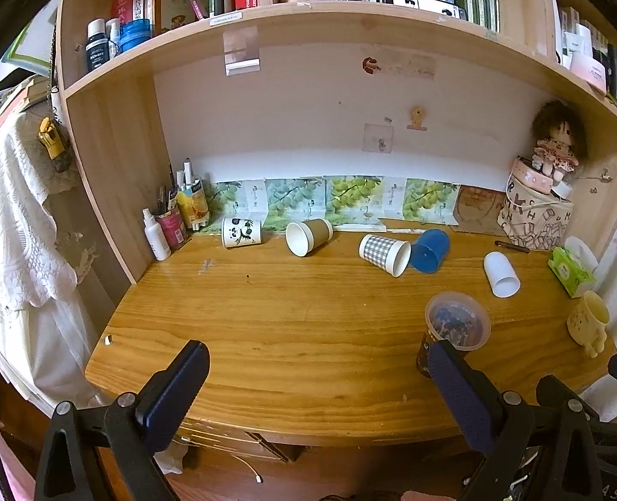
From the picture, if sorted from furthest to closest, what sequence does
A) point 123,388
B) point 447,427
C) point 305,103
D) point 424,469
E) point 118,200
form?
point 424,469
point 305,103
point 118,200
point 123,388
point 447,427

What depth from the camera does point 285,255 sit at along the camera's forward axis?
0.551 metres

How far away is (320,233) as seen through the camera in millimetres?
535

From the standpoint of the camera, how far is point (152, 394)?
2.63 inches

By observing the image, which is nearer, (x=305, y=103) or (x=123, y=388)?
(x=123, y=388)

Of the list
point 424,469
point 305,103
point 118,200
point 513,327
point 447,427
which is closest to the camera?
point 447,427

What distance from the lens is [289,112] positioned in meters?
0.541

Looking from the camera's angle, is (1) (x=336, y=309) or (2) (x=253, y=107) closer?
(1) (x=336, y=309)

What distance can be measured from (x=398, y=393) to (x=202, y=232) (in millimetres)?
581

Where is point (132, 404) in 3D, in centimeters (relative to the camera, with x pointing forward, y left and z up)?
(6.0, 5.8, -4.9)

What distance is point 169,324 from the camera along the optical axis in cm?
41.5

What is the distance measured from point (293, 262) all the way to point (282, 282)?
0.060 m

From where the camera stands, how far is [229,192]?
67.6 cm

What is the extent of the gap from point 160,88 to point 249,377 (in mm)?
679

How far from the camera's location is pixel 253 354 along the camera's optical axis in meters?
0.368

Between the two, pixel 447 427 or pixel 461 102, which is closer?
pixel 447 427

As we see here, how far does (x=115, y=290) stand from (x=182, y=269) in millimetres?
197

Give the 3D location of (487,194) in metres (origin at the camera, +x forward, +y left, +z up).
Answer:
(0.598, -0.497, 0.166)

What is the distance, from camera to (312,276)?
49.8cm

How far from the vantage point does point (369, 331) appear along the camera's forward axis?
39.2 centimetres

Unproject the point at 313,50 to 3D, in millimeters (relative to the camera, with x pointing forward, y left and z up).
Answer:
(446, -8, 434)

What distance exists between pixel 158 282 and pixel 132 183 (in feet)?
0.754

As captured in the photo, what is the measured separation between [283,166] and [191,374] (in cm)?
59.4
